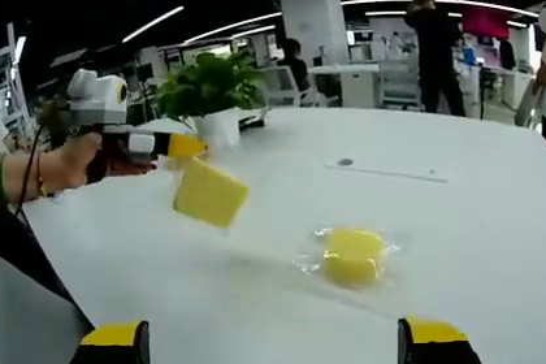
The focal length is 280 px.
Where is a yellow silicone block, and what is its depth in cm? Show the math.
Position in the image: (212, 195)
Edge pixels: (181, 182), (238, 210)
Apparent span = √((238 - 181)² + (210 - 182)²) = 64 px
Actual span ≈ 8.2 cm
Distance = focal length · actual span / apparent span = 280 · 8.2 / 64 = 35.9 cm
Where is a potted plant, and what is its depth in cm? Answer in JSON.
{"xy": [209, 91], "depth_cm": 73.3}
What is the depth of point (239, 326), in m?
0.30
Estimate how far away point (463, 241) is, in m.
0.35
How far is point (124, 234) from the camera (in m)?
0.53
